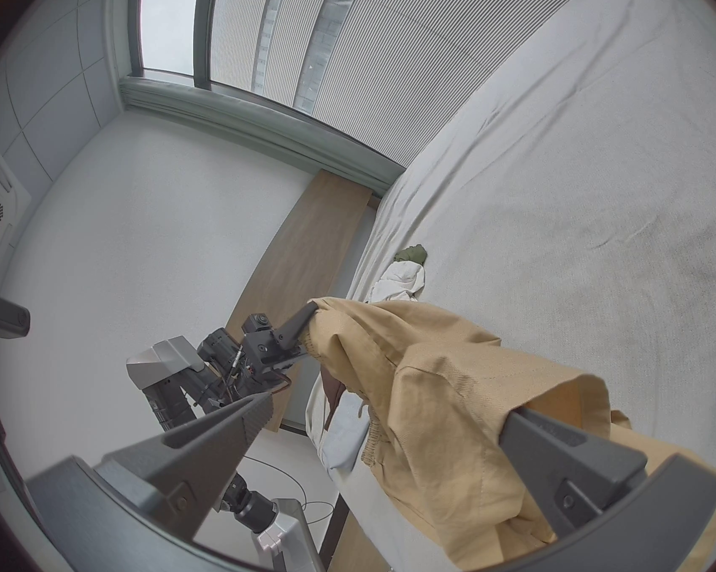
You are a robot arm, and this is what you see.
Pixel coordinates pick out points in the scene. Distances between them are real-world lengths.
Query: Next, the distance between pixel [378, 133] and pixel [427, 199]. Tell me briefly.
Result: Roughly 82.2 centimeters in a straight line.
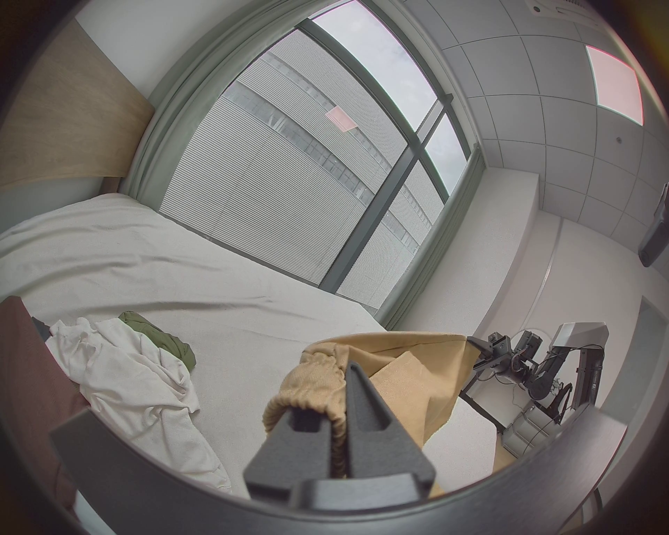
Query: Next, the distance between pixel [254, 411] and pixel [305, 252]. Tell me briefly.
Result: Roughly 119.2 centimeters in a straight line.
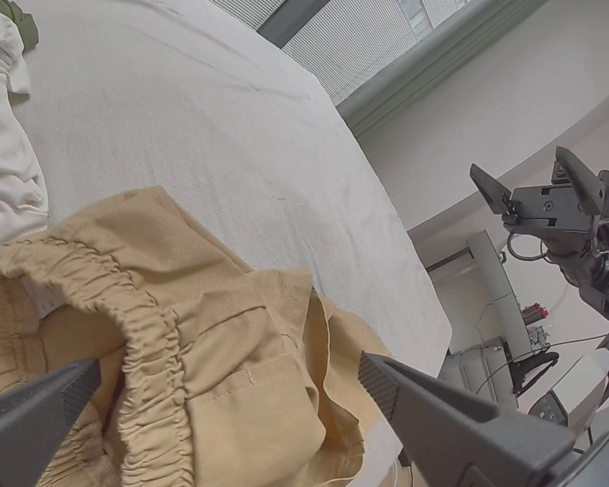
Query: Next, the distance between pixel [169, 318] and pixel [463, 309]. Tell me briefly.
Result: Roughly 272.6 centimeters in a straight line.
